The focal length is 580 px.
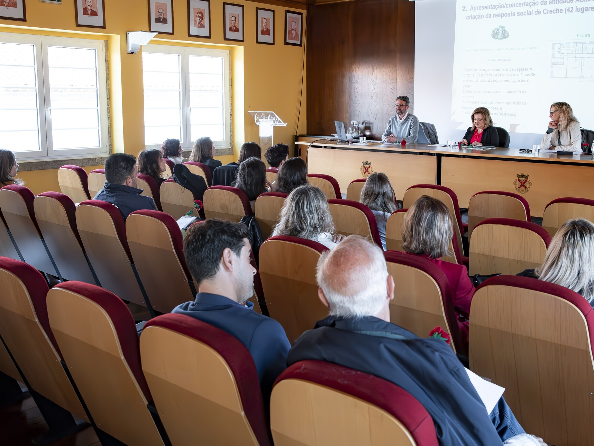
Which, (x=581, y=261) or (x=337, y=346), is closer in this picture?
(x=337, y=346)

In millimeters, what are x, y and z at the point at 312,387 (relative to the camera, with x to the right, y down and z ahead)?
(33, 349, 1248)

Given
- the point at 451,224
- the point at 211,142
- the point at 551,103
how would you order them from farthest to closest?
the point at 551,103
the point at 211,142
the point at 451,224

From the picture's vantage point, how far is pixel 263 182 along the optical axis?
4.14 m

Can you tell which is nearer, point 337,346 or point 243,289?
point 337,346

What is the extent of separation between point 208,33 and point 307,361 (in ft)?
28.0

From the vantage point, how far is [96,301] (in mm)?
1737

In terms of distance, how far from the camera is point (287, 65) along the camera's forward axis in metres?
10.3

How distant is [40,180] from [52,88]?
4.12 ft

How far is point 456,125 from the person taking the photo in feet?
29.0

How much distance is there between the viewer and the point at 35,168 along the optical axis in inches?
309

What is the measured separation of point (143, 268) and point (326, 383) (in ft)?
7.70

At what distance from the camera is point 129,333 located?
1.75 m

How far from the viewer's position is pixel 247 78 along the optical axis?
9.73 m

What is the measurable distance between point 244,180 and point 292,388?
2.90m

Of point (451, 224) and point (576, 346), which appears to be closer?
point (576, 346)

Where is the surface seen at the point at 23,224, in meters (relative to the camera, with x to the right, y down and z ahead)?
(-1.87, 0.01, 4.10)

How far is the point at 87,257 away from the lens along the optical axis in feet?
12.5

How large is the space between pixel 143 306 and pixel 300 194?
5.32 ft

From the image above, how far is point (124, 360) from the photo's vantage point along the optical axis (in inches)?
68.1

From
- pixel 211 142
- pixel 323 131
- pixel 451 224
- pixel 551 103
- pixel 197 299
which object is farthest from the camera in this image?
pixel 323 131

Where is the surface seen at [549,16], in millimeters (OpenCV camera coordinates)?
(3421, -2800, 7603)

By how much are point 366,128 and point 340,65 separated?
1240 mm
